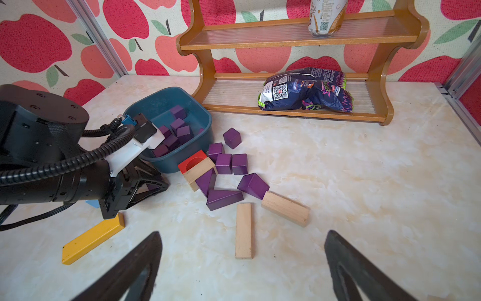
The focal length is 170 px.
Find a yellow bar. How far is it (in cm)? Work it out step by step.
Position in the image: (89, 240)
Edges: (87, 231), (97, 246)
Size in pixels = √((97 - 87)² + (246 - 231)²) = 18 px
True size ≈ 3.2 cm
Depth = focal length × true size / size in pixels = 170 × 3.2 / 18 = 30.2 cm
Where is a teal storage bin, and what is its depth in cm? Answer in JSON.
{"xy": [156, 104], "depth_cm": 48.1}
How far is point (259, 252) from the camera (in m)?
0.254
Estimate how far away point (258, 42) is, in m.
0.365
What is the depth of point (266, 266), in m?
0.242
